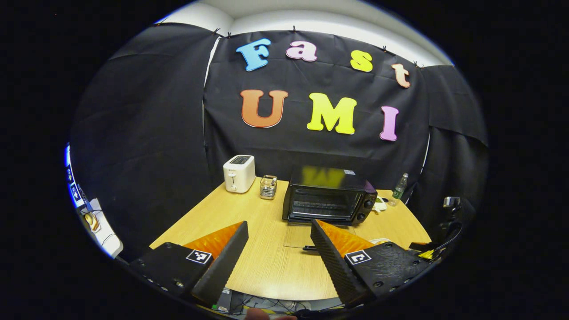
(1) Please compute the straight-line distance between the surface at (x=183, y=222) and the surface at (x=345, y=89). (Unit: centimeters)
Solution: About 116.7 cm apart.
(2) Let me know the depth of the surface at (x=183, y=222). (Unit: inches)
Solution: Estimated at 15.1 in.
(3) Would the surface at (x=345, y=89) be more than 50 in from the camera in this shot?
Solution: no
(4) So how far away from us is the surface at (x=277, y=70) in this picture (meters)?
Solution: Depth: 0.735 m.
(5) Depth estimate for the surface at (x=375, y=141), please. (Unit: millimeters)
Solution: I'd say 812 mm.
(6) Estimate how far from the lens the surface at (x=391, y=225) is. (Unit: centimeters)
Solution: It's roughly 42.2 cm from the lens.
